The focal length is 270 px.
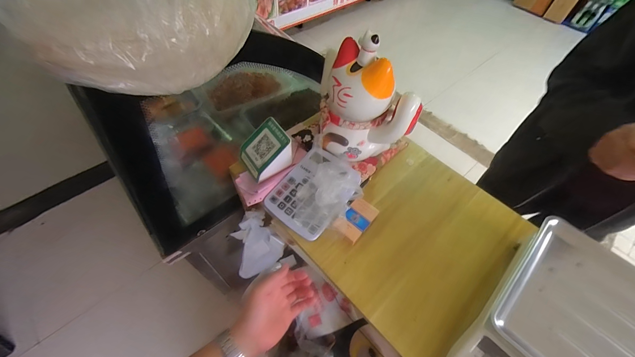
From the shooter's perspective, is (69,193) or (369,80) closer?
(369,80)

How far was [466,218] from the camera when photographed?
571mm

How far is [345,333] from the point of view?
1.042 m

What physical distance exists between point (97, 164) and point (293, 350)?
59.08 inches

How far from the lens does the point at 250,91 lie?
1.036m

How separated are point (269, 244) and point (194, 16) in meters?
0.631

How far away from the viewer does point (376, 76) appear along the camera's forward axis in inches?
18.25

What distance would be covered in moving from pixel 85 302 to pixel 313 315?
117.2cm

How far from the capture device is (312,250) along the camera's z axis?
0.522 m

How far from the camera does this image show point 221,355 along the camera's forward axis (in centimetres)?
38.4

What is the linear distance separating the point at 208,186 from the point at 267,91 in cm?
48.5

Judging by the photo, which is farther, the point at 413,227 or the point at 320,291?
the point at 320,291

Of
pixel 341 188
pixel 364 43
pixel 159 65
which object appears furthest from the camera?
pixel 341 188

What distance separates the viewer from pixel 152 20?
0.287 metres

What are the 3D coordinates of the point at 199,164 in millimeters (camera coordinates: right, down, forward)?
(-329, -40, 749)

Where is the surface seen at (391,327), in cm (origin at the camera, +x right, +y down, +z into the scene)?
(12.5, 25.4, 45.4)

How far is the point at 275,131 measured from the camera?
1.907ft

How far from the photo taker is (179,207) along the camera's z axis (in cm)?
77.2

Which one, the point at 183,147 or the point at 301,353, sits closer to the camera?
the point at 183,147

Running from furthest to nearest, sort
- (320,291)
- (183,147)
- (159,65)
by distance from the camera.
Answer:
(320,291) > (183,147) > (159,65)

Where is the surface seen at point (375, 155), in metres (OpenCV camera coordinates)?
(0.137, -0.053, 0.632)

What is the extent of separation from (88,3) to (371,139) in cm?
46.4

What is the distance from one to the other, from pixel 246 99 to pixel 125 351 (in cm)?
135.0
